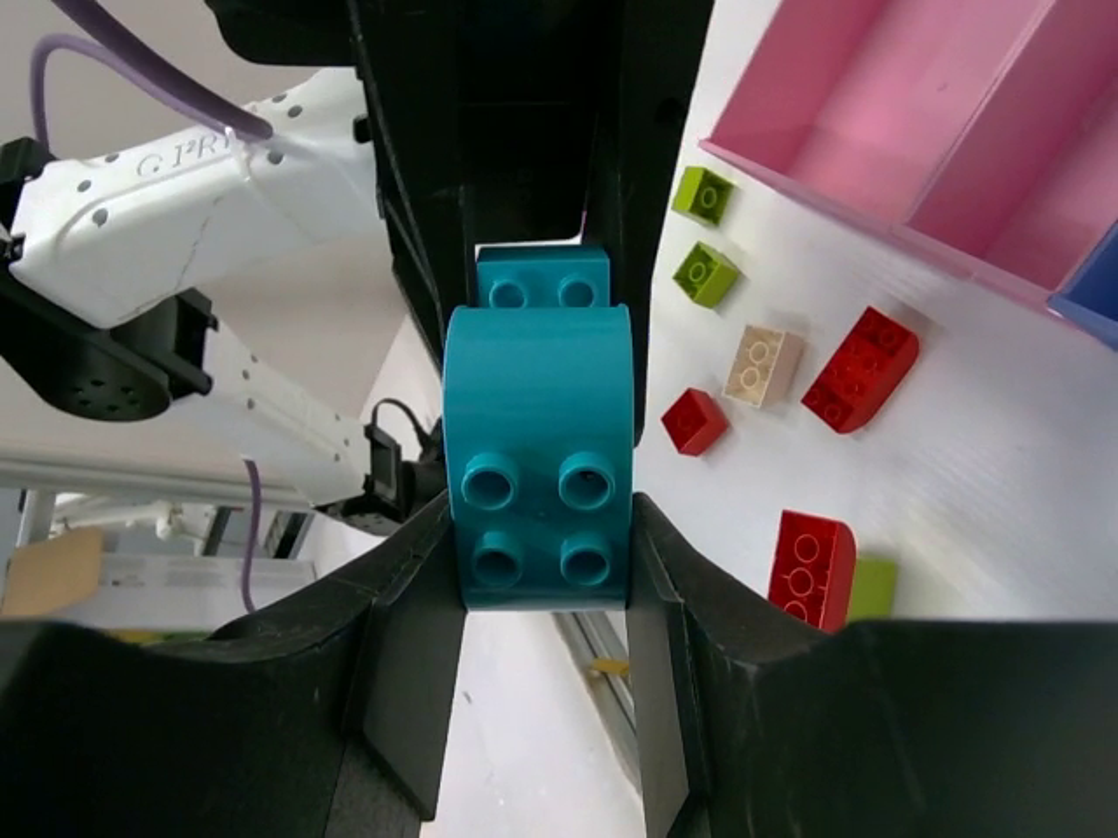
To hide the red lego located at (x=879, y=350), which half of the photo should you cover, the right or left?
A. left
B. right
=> B.
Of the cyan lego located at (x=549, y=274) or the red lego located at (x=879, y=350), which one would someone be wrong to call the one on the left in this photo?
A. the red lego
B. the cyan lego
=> A.
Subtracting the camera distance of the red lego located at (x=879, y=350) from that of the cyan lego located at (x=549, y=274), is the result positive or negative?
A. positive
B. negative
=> B.
